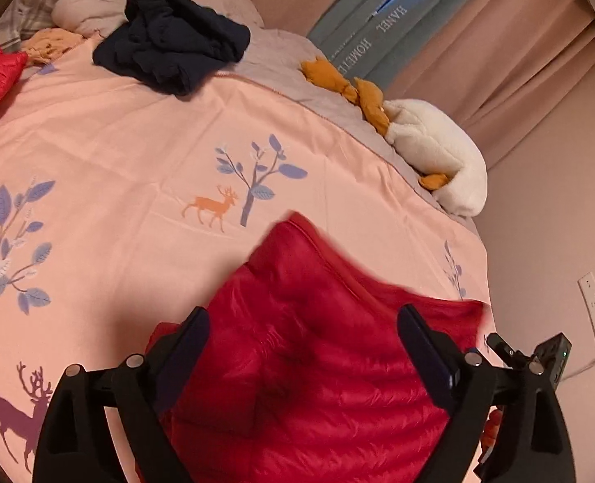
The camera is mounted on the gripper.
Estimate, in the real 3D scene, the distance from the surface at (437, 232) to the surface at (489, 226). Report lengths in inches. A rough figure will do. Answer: About 34 in.
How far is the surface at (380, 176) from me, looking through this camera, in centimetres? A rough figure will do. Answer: Roughly 56 cm.
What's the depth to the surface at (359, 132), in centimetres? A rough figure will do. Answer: Roughly 55 cm from the viewpoint.
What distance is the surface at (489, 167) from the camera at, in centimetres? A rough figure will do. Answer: 122 cm or so.
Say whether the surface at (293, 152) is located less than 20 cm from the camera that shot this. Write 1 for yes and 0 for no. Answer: 0
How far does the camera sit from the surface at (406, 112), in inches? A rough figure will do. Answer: I'd estimate 25 in.
